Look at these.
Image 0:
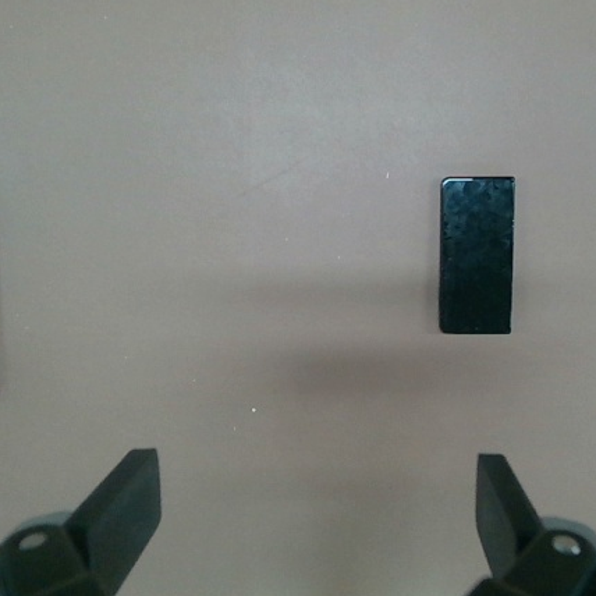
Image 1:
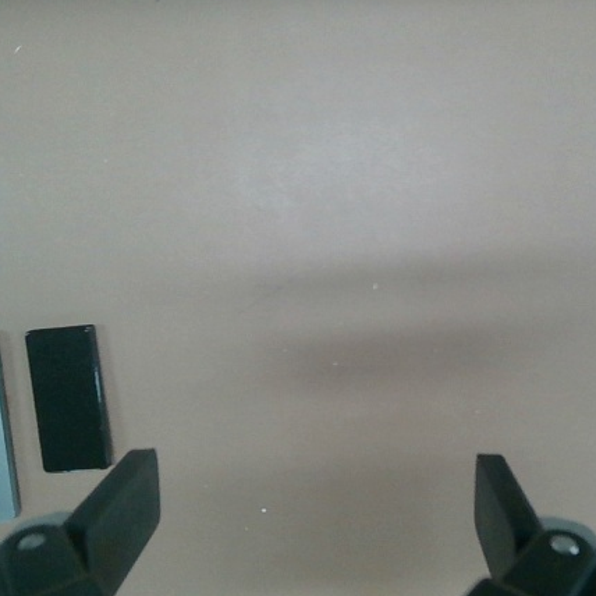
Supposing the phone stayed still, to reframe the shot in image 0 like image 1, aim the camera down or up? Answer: up
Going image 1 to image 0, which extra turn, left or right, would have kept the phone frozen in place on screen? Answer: right
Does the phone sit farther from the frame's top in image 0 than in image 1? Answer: no
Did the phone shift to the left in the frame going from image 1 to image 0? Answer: no
